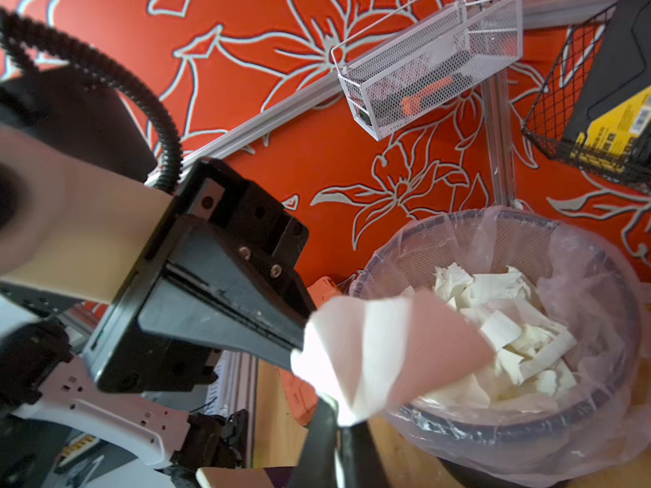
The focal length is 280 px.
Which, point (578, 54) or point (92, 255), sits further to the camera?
point (578, 54)

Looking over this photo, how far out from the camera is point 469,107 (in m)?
0.600

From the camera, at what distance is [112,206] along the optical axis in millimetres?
110

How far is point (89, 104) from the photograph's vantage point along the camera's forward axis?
0.146m

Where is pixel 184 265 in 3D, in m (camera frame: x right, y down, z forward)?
(-0.055, 0.008, 0.114)

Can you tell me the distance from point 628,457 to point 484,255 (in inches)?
7.86

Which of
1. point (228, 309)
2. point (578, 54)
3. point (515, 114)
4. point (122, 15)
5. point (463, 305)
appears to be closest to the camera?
point (228, 309)

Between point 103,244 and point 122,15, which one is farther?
point 122,15

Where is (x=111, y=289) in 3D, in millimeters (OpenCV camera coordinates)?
(-88, 17, 122)

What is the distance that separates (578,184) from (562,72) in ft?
0.612

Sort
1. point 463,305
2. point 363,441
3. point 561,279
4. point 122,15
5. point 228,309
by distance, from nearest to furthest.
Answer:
point 363,441
point 228,309
point 561,279
point 463,305
point 122,15

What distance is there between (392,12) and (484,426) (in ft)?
1.895

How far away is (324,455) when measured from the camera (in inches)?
2.63

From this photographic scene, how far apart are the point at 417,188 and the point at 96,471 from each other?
0.968 m

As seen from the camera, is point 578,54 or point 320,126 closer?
point 578,54

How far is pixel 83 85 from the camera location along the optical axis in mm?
142

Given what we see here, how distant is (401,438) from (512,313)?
0.908 feet

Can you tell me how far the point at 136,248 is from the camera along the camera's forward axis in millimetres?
126

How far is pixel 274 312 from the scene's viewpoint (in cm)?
10.1

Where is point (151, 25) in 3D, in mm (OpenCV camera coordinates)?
(-273, -322, 457)

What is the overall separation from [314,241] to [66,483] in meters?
0.780

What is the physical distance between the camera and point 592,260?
0.230 m

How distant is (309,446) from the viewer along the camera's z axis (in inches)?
2.74
